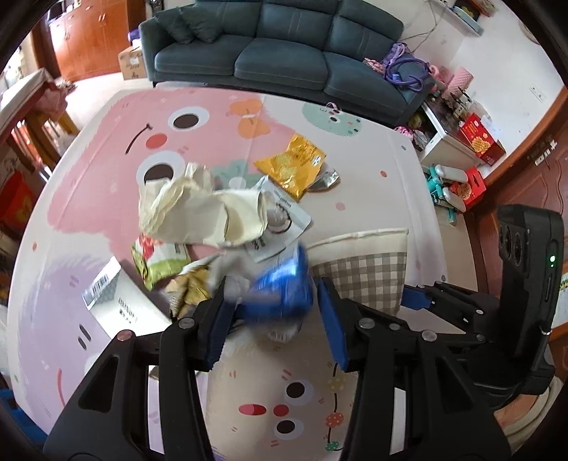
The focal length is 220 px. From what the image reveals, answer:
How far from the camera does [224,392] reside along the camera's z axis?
0.485 ft

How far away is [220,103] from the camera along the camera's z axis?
0.324 metres

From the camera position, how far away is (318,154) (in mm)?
265

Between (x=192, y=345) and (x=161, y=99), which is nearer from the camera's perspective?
(x=192, y=345)

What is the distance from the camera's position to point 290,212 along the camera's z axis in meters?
0.245

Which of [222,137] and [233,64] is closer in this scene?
[222,137]

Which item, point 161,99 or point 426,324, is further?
point 161,99

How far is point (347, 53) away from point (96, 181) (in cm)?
206.9

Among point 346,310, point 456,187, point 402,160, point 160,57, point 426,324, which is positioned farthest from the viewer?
point 456,187

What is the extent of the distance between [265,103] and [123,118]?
0.847ft

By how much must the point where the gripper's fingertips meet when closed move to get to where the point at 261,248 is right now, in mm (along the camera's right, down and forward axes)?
(-17, -9, 89)

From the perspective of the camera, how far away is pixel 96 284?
0.147 m

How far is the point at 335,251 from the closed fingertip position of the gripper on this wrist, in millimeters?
57

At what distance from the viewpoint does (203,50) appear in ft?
3.540

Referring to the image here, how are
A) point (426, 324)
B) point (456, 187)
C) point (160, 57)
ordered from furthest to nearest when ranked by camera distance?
point (456, 187) > point (160, 57) > point (426, 324)

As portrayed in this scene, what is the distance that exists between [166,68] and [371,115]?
149.8cm

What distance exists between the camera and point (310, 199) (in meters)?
0.261

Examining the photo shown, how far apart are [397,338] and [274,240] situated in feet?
0.551

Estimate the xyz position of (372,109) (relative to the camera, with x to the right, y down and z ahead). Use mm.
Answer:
(655, -795, 1277)

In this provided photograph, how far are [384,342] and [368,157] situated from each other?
0.317 metres

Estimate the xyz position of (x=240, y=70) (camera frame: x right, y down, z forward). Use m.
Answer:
(-0.243, -0.976, 1.134)

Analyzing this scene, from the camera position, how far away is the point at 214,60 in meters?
1.103

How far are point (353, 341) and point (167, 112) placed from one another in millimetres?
383

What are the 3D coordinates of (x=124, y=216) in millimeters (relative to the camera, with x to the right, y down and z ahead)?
(-176, -7, 206)

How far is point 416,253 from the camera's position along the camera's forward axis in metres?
0.255

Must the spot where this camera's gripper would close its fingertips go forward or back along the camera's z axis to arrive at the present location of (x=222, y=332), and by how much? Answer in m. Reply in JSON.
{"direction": "back", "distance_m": 0.044}

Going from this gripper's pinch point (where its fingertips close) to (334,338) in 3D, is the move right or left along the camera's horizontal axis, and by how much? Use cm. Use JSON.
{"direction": "right", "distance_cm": 2.4}
